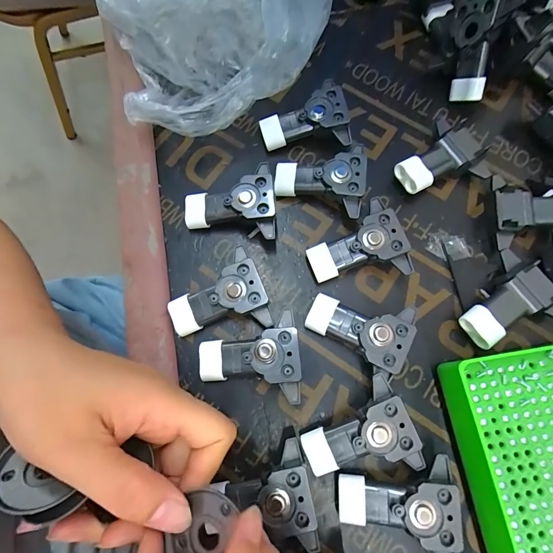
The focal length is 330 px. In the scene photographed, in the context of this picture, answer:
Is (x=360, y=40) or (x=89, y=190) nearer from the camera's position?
(x=360, y=40)

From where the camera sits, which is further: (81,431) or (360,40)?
(360,40)

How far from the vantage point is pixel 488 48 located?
250mm

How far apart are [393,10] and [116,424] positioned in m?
0.398

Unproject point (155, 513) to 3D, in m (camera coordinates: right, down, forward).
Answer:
(-0.053, 0.104, 0.146)

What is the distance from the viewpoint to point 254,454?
0.215m

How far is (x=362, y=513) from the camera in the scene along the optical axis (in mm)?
196

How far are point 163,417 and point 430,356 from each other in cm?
17.5

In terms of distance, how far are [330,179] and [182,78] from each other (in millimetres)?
141

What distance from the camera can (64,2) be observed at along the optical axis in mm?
679

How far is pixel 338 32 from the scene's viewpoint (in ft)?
0.982

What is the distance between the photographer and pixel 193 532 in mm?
157

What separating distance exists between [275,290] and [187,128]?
0.425 feet

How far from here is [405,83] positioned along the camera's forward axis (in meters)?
0.286

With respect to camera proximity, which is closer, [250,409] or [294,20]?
[250,409]

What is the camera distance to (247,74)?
0.228m

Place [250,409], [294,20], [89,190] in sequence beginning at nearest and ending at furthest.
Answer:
1. [250,409]
2. [294,20]
3. [89,190]

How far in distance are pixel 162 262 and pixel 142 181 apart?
0.210 ft

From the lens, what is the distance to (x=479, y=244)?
252 millimetres

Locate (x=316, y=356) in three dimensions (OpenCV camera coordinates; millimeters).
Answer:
(27, 55, 230)

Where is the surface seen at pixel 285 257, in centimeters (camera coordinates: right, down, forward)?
(0.7, -1.4, 24.7)

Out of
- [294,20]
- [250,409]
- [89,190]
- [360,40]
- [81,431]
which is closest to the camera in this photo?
[81,431]
